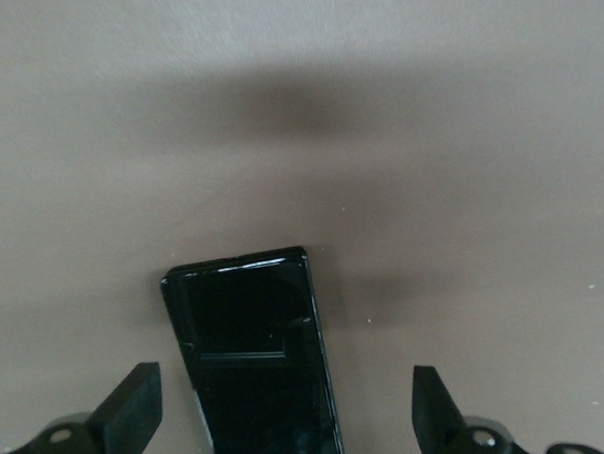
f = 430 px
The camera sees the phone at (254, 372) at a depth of 8.7 inches.
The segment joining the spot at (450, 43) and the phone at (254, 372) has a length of 7.1 inches.
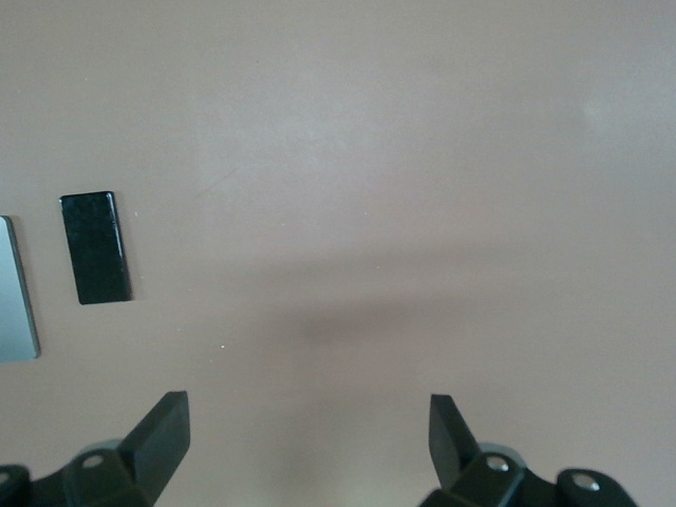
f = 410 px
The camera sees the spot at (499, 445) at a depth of 25.5 inches.
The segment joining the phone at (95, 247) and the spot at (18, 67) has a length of 10.0 inches.
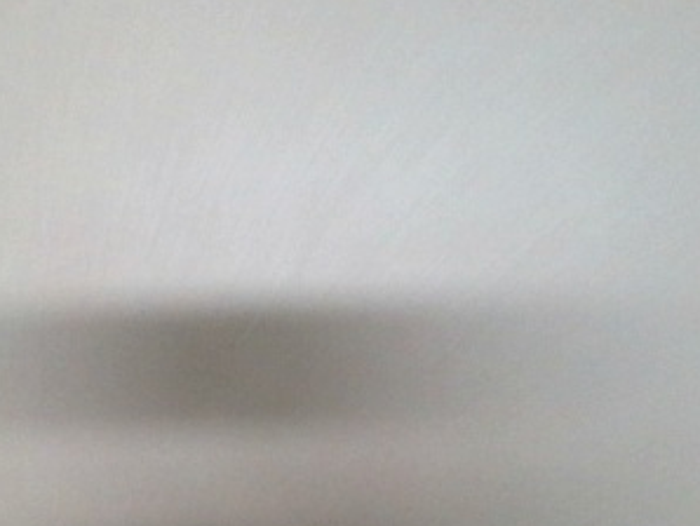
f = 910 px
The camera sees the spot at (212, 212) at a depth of 8.6 inches.
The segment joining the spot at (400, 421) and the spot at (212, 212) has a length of 2.7 inches.
